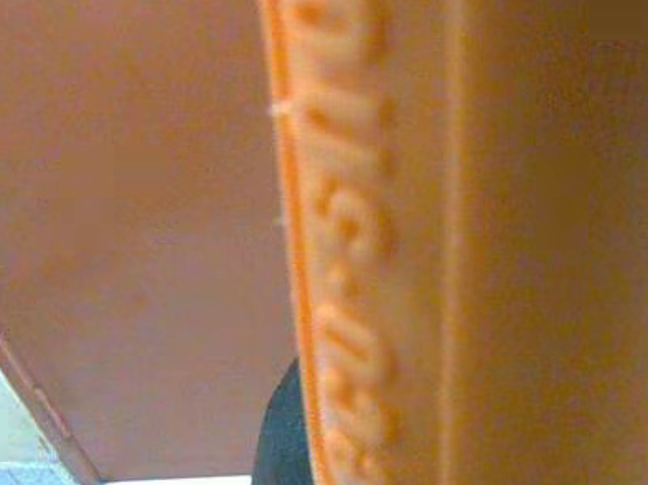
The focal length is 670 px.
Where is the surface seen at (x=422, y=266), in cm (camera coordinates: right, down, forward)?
(0.8, 0.2, 5.3)

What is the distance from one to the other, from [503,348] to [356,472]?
0.074 ft

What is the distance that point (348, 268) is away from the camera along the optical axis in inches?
2.27

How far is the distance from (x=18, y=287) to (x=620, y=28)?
964 mm

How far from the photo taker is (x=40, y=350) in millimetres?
974

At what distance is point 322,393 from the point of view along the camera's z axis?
68 millimetres

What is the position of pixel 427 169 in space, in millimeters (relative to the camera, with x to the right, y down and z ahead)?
(8, -5, 49)

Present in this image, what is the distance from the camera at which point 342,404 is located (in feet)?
0.214

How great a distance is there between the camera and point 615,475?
0.057 m

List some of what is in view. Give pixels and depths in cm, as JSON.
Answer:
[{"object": "handle", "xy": [541, 208], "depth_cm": 4.7}]

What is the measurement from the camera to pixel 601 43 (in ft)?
0.137

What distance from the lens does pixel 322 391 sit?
67mm

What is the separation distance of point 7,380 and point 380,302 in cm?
108.0

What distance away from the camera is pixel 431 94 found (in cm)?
4.7
